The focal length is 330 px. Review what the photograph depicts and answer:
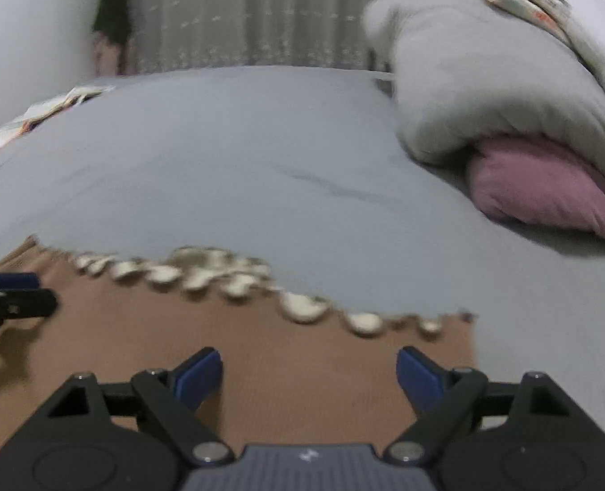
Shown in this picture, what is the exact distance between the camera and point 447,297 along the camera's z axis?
19.7 cm

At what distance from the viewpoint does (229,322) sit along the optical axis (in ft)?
0.537

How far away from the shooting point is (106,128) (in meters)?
0.522

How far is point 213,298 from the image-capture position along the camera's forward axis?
0.562 ft

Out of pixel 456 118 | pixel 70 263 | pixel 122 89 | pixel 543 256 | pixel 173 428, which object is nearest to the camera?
pixel 173 428

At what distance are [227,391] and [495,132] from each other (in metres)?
0.317

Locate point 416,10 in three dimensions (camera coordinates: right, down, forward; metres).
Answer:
(0.163, -0.353, 0.379)

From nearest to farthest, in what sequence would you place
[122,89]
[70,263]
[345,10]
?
[70,263], [122,89], [345,10]

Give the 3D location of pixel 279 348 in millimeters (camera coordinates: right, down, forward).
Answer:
(-11, 49, 153)

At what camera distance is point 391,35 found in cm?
50.6

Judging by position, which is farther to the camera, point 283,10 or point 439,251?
point 283,10

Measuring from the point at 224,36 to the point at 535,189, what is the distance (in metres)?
2.188

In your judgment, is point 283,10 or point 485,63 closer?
point 485,63

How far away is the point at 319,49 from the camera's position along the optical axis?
183.7 centimetres

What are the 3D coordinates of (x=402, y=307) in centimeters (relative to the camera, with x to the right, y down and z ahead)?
(6.0, 3.6, 19.0)

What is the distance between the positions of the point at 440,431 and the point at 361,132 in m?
0.443

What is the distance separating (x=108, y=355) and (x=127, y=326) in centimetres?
2.0

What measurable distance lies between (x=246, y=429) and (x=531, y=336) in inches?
6.91

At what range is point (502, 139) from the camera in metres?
0.270

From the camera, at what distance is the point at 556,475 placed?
1.38 inches

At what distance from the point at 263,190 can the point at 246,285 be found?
0.149m

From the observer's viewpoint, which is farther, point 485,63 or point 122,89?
point 122,89

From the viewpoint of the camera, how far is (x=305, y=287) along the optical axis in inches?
8.01
